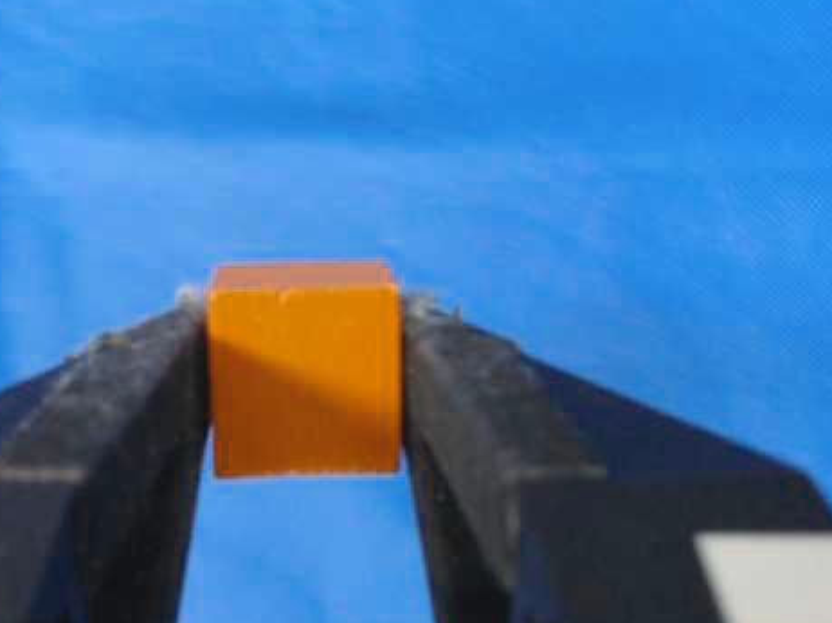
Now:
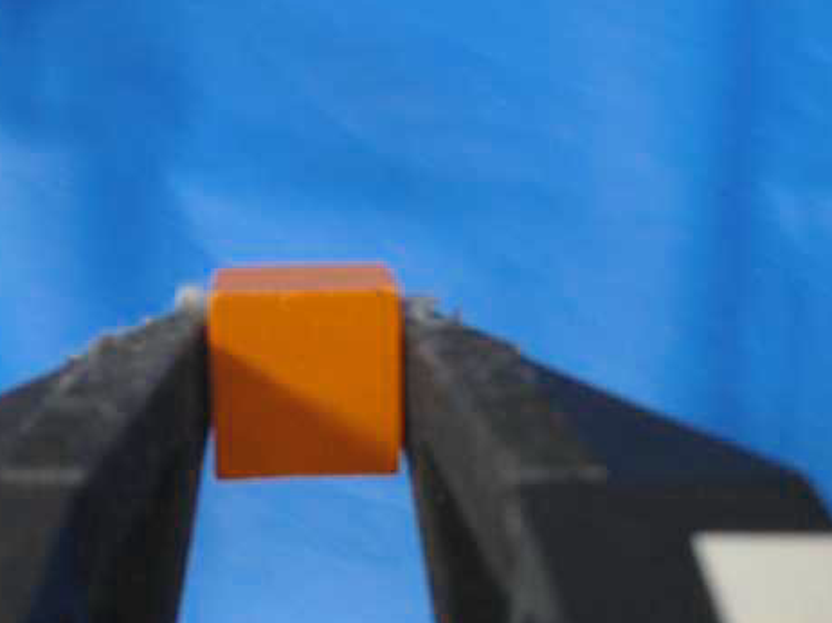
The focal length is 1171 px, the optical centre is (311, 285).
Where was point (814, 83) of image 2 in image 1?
[25, 0]
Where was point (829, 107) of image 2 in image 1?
[46, 26]
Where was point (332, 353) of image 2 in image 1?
moved
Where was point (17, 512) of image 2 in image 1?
on the gripper
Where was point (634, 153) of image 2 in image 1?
out of view
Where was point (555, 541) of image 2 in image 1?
on the gripper
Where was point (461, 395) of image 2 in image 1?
on the gripper
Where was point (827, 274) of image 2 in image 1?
[76, 217]
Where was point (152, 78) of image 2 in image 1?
out of view
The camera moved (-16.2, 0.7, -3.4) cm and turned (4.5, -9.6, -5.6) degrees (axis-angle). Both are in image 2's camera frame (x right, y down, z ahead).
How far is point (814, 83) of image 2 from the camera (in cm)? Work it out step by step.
In image 1: (25, 0)
Lens distortion: small
With the camera's turn undone = (25, 0) rotated by (-4.5, 9.6, 5.6) degrees = (253, 85)
Shift in x = 253 - 814 = -561 px
Pixels from centre = 253 - 311 = -58 px
Depth = (focal length * move right - pixels from centre * move ahead) / shift = (1171 * (-16.2) - (-58) * (-3.4)) / (-561) = (-18970.2 - 197.2) / (-561) = -19167.4 / (-561) = 34.2 cm
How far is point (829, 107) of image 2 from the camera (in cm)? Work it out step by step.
In image 1: (46, 26)
Lens distortion: small
With the camera's turn undone = (46, 26) rotated by (-4.5, 9.6, 5.6) degrees = (270, 111)
Shift in x = 270 - 829 = -559 px
Pixels from centre = 270 - 311 = -41 px
Depth = (focal length * move right - pixels from centre * move ahead) / shift = (1171 * (-16.2) - (-41) * (-3.4)) / (-559) = (-18970.2 - 139.4) / (-559) = -19109.6 / (-559) = 34.2 cm
